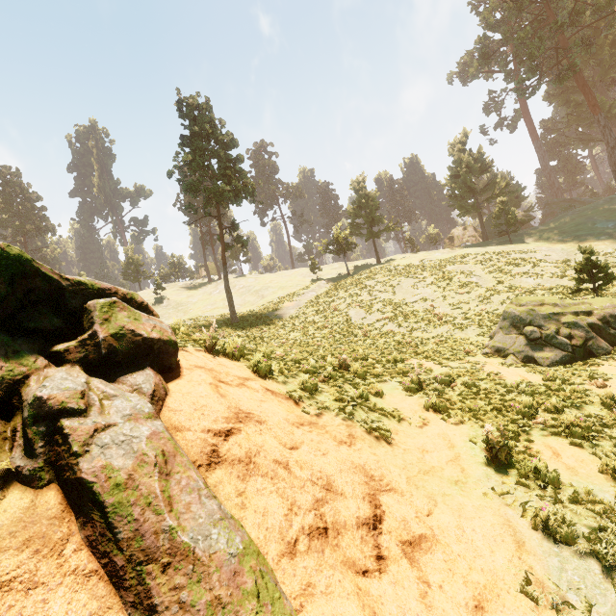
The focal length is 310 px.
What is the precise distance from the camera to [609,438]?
747 cm

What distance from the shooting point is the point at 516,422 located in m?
8.12

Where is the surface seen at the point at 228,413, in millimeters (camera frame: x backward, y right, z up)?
(-5875, -1515, -2010)

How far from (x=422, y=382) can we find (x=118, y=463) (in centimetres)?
930

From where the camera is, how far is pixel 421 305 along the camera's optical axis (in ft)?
80.3

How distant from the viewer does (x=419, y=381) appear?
10594mm

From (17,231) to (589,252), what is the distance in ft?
278

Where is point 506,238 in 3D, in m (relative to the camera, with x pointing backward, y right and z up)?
(-43.53, 28.09, 9.86)

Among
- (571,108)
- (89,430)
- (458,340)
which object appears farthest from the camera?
(571,108)

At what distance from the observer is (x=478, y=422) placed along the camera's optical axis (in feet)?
27.4

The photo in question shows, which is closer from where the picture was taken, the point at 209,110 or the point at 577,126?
the point at 209,110

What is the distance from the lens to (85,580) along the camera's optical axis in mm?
3256

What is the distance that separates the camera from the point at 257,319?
32.3 metres

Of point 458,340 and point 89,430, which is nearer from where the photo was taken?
point 89,430

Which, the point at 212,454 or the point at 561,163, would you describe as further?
the point at 561,163

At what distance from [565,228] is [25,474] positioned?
50.7 meters

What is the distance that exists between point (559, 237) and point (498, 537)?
4125 centimetres

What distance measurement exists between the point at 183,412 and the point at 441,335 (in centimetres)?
1729

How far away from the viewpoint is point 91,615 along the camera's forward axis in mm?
3074

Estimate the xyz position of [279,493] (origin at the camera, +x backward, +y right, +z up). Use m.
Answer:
(-4.86, -0.45, -2.93)

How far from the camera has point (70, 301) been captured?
18.2 feet

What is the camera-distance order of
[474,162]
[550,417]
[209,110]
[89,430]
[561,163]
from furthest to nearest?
[561,163]
[474,162]
[209,110]
[550,417]
[89,430]

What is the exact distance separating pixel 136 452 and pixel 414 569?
4.35m
